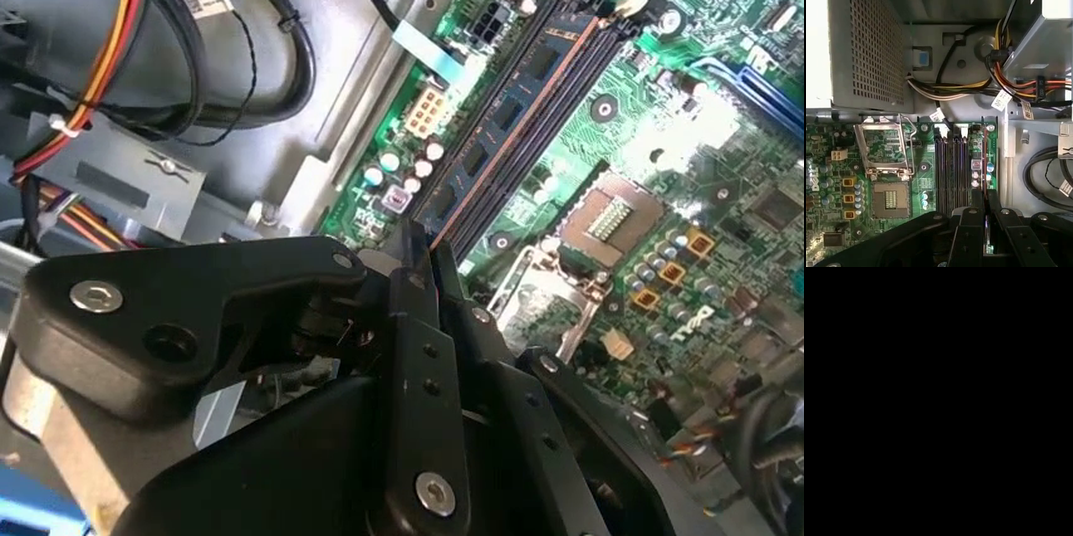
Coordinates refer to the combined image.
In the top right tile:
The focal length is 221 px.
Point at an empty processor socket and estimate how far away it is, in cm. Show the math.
Location: (891, 195)
Edges: (873, 200), (908, 200)
Apparent span = 908 − 873 = 35 px
Actual span ≈ 3.9 cm
Depth = focal length × actual span ÷ apparent span = 221 × 3.9 ÷ 35 = 24.6 cm
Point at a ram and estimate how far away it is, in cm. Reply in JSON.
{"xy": [984, 161], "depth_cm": 23.8}
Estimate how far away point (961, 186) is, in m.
0.239
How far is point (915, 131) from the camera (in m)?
0.222
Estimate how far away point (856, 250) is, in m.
0.081
